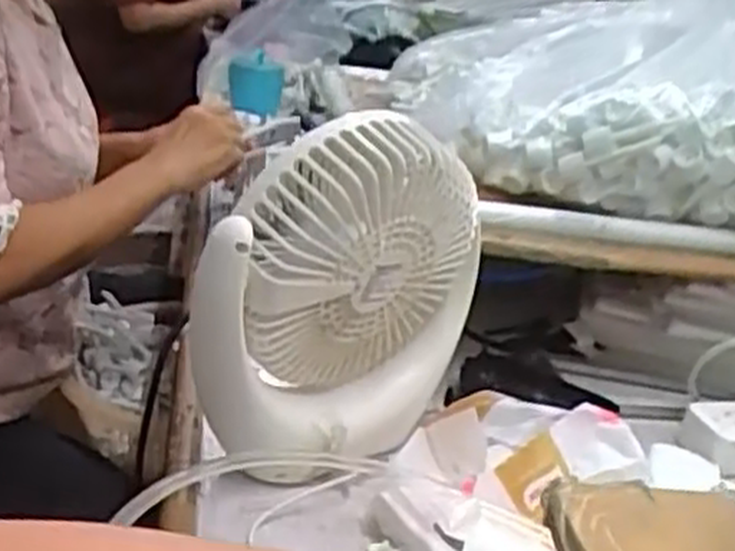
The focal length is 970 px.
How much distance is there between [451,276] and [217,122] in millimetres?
400

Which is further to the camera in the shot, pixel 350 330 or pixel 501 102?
pixel 501 102

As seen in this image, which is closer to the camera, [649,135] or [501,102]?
[649,135]

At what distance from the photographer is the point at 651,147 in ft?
2.370

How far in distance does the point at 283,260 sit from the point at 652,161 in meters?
0.332

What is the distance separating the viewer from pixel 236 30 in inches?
89.74

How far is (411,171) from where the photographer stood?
576 millimetres

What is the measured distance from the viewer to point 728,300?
83.0cm

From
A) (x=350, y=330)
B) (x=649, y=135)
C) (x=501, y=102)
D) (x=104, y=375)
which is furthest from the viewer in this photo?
(x=104, y=375)

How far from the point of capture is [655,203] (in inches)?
29.35

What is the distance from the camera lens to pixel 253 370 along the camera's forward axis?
57.2 centimetres

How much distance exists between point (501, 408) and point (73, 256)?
40.0 centimetres

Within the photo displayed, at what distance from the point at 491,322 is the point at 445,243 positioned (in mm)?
264

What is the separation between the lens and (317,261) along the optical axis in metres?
0.522

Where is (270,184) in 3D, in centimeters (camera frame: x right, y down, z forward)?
(-5.3, -4.9, 52.6)

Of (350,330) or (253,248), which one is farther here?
(350,330)

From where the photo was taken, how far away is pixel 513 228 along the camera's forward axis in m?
0.700

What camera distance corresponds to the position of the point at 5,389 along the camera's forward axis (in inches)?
36.41

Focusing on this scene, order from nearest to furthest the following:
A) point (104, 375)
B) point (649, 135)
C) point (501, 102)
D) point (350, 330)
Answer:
point (350, 330) < point (649, 135) < point (501, 102) < point (104, 375)

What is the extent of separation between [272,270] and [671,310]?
0.454 meters

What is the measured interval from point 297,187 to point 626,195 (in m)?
0.317

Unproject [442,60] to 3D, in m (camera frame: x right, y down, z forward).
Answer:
(0.084, -0.241, 1.090)

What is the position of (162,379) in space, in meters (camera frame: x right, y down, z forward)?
(-0.218, 0.111, 1.028)
